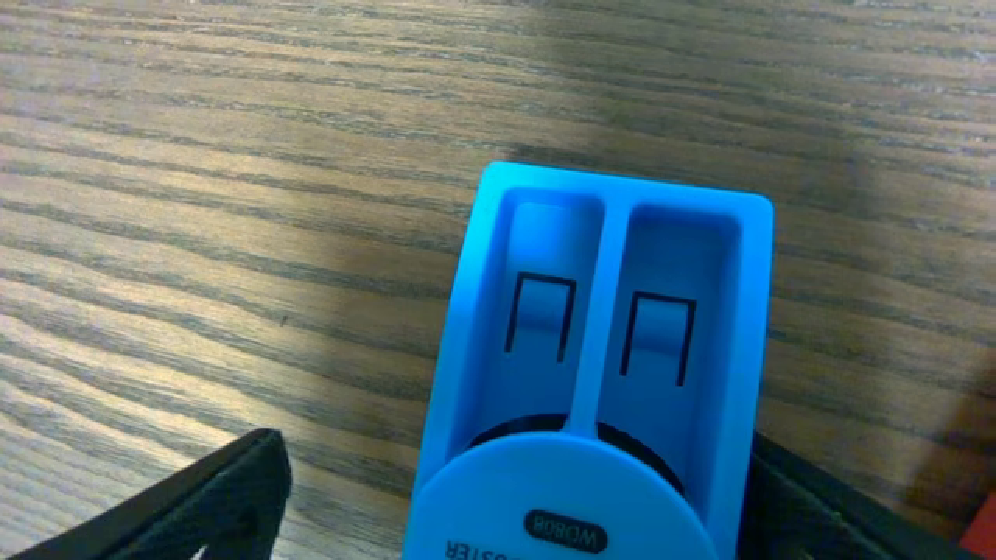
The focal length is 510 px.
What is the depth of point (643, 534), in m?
0.072
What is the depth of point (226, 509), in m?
0.076
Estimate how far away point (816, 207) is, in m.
0.102
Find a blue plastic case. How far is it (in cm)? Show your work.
Location: (593, 406)
Opposite edges: (439, 358), (756, 400)
Apparent size = √((756 - 439)² + (400 - 358)²) = 320 px
Physical size ≈ 5.2 cm
Distance from the camera = focal length × physical size / apparent size = 510 × 5.2 / 320 = 8.3 cm
